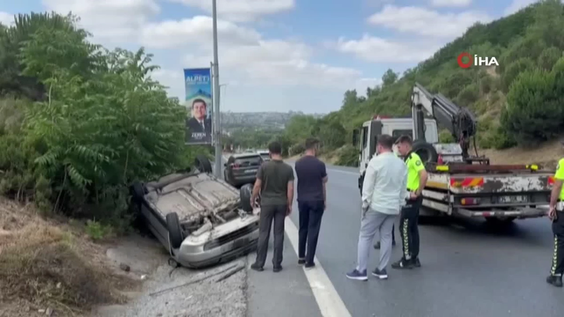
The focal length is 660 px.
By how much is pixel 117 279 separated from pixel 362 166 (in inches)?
399

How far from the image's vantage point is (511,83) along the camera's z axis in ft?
139

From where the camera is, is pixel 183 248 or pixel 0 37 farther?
pixel 0 37

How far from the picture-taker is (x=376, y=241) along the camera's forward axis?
11.8 m

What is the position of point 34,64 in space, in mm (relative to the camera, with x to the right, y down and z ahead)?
(-4925, -1871, 13219)

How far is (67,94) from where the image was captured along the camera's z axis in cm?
1202

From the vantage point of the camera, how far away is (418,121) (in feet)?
57.0

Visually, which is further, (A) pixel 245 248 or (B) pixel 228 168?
(B) pixel 228 168

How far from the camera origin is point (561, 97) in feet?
105

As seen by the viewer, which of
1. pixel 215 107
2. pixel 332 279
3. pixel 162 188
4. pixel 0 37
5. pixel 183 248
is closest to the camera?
pixel 332 279

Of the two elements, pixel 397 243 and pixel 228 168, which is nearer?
pixel 397 243

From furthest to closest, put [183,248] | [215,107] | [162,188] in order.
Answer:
[215,107], [162,188], [183,248]

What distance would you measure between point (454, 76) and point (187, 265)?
182ft

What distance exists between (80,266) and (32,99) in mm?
10020

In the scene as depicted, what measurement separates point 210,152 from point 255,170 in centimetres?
754

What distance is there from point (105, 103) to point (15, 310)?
6.26 meters

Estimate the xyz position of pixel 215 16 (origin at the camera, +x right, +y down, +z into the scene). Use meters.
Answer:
(-2.40, -5.10, 23.84)

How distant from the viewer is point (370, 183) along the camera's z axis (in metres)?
8.63

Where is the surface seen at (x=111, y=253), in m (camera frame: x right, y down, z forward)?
(-2.82, 1.57, 10.97)

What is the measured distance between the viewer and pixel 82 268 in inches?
318

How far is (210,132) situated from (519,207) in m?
11.6

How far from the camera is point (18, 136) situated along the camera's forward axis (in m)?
11.9

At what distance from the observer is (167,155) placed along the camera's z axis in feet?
48.0
